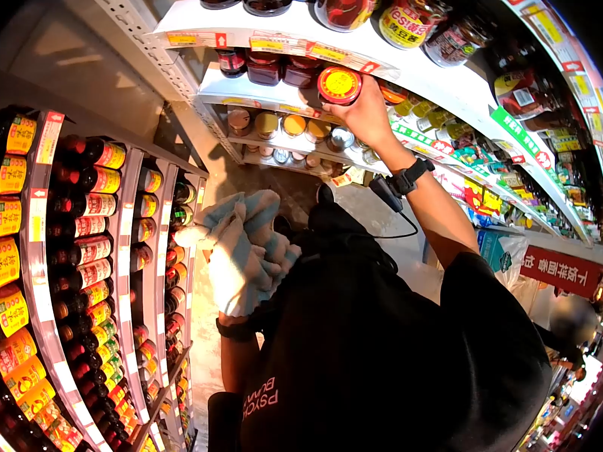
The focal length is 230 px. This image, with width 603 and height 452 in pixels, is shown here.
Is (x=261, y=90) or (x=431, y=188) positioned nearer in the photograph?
(x=431, y=188)

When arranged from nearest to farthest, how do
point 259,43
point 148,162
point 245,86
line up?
point 259,43 → point 245,86 → point 148,162

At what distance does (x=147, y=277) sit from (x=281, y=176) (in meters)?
0.888

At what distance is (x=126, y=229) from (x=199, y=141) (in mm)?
940

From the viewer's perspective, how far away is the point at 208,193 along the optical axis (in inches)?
50.87

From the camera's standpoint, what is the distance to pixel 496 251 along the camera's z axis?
3.928 ft

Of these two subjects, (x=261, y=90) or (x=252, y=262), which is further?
(x=261, y=90)

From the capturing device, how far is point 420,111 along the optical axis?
0.442 meters

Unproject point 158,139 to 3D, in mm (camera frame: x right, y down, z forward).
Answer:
(-890, -573, 1194)

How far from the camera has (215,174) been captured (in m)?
1.297

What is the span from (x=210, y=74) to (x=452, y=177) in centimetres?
97.6

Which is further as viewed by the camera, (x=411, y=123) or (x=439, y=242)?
(x=411, y=123)

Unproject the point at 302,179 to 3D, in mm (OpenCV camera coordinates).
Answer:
(10, -269, 1324)

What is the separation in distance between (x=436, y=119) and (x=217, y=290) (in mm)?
576

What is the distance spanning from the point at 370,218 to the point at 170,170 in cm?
118.9

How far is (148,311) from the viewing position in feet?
2.678

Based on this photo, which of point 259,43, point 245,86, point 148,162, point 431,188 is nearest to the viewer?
point 259,43

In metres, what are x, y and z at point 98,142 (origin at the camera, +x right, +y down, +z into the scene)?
(-0.464, -0.210, 0.358)

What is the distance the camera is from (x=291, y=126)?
0.738 metres

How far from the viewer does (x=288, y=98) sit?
46.1 cm

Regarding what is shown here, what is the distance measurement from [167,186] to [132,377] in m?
0.771

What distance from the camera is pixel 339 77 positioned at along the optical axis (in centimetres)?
31.6

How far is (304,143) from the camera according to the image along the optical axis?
82.1cm
